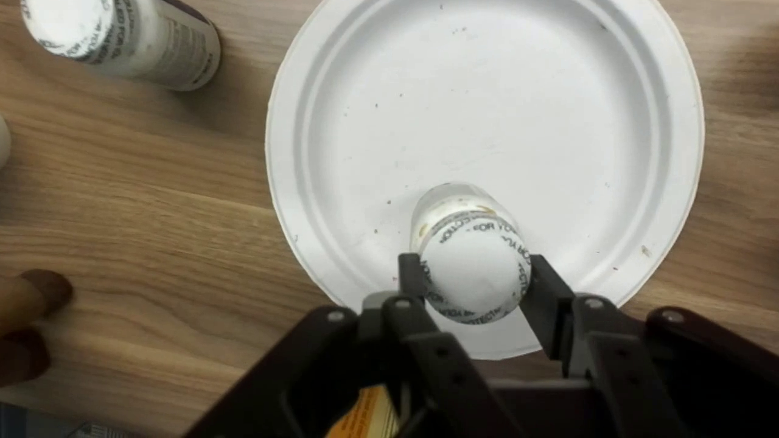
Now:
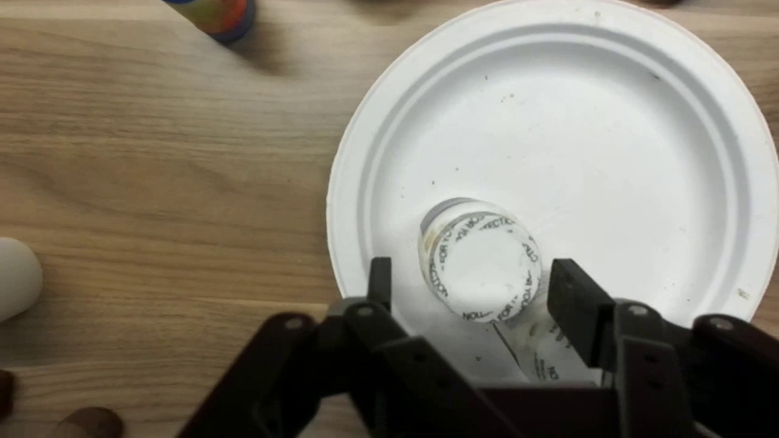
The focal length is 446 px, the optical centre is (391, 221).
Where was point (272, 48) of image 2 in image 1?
out of view
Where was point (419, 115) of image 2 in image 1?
[369, 36]
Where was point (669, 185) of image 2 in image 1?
[601, 139]
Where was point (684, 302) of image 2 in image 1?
[594, 254]
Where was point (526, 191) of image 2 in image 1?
[463, 127]
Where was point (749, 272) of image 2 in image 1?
[656, 232]
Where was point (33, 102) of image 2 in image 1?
out of view
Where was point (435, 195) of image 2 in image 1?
[376, 118]
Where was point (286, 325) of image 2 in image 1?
on the gripper
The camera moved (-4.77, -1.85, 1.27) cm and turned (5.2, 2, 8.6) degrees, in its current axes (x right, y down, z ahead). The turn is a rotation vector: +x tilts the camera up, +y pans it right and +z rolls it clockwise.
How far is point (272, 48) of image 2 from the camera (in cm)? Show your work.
Same point in image 1: out of view, so can't triangulate
Depth: about 24.1 cm
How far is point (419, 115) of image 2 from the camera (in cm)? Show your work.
Same point in image 1: (369, 36)
Lens distortion: small
Corrected for the turn = (369, 36) rotated by (-5.2, -2, -8.6) degrees = (331, 87)
Disparity in x = 331 - 419 = -88 px
Pixels from centre = 331 - 391 = -60 px
Depth = (focal length * move right - pixels from centre * move ahead) / disparity = (446 * (-4.77) - (-60) * 1.27) / (-88) = (-2127.42 - (-76.2)) / (-88) = -2051.22 / (-88) = 23.3 cm
